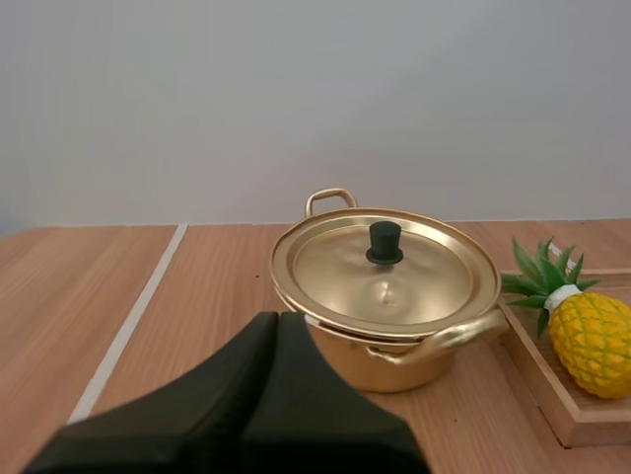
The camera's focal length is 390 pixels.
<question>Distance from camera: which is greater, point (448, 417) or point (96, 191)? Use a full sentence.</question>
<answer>Of the pair point (448, 417) and point (96, 191), the one farther out is point (96, 191).</answer>
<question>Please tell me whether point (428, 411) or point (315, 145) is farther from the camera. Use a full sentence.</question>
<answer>As for point (428, 411) and point (315, 145), the farther away is point (315, 145).</answer>
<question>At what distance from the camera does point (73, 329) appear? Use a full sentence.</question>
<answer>The z-distance from the camera to point (73, 329) is 0.329 metres.</answer>
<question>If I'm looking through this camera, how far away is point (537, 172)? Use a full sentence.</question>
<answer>Point (537, 172) is at a depth of 0.481 metres.</answer>
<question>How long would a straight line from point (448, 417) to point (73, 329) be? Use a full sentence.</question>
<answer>In the real scene, point (448, 417) and point (73, 329) are separated by 0.311 metres, point to point.</answer>
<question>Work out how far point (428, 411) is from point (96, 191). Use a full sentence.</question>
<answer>Taking depth into account, point (428, 411) and point (96, 191) are 0.443 metres apart.</answer>
